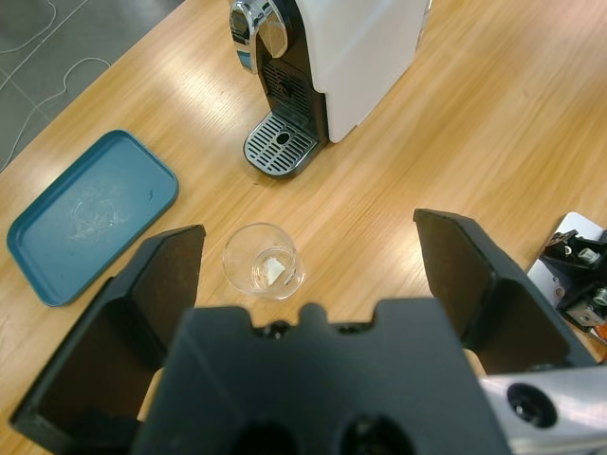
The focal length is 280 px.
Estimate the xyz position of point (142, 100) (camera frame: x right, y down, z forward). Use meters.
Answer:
(-0.269, -0.234, 0.450)

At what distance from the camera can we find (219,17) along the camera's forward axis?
481mm

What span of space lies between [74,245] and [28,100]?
6.523 ft

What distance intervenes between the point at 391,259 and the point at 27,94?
2389mm

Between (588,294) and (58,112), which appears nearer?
(588,294)

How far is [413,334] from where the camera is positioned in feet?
0.170

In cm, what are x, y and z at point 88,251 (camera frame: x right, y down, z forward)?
(-30.4, 0.8, 38.5)

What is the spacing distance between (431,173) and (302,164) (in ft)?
0.543

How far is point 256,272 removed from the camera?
1.154 ft

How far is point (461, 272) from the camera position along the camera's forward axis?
8.9cm

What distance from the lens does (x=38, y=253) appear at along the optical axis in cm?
39.4

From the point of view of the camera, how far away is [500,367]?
0.078 m

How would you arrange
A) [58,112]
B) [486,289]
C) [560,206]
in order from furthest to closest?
[58,112] → [560,206] → [486,289]

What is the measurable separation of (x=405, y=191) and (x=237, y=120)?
26.4 centimetres

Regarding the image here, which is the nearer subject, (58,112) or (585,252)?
(585,252)

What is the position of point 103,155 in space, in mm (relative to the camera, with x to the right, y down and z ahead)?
(-313, -137, 426)

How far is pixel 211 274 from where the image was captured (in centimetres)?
35.8

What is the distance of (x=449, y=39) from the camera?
0.412 m

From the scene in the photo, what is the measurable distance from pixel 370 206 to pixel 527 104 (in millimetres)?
253

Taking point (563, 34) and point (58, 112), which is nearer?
point (563, 34)

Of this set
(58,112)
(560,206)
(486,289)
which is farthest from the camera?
(58,112)

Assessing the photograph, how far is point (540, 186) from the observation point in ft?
1.109

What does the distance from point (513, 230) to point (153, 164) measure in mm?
486
